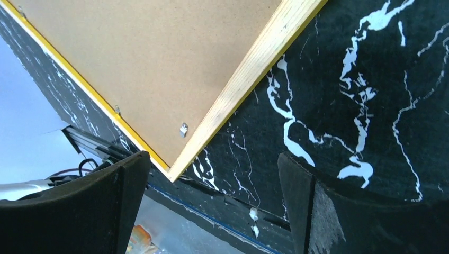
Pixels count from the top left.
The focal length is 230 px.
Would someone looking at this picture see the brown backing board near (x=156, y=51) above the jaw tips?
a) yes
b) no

a

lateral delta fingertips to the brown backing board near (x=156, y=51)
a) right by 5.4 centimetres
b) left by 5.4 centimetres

b

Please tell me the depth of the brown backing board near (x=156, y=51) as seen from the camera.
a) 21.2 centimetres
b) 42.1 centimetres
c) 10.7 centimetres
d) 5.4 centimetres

a

